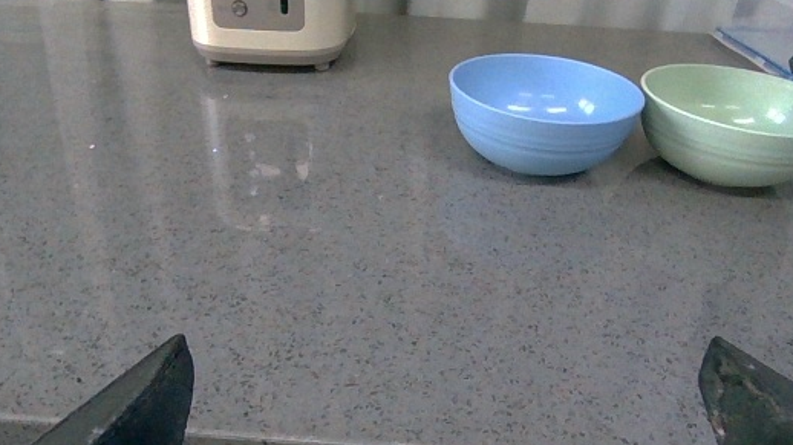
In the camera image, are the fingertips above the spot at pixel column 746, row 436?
Yes.

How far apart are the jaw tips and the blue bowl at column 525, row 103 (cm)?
40.7 cm.

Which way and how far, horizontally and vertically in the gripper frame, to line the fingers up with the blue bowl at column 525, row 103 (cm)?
10.2 cm right, 8.2 cm down.

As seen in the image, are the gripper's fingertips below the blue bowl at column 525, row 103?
Yes.

